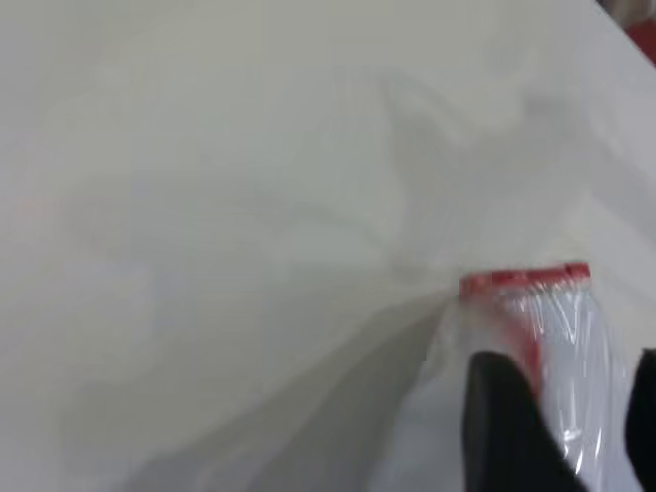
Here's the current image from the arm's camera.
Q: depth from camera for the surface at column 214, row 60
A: 0.297m.
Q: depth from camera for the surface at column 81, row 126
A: 0.243m.
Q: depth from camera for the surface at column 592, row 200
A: 0.446m.
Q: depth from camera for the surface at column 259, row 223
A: 0.271m.
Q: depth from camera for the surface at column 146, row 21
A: 0.284m.
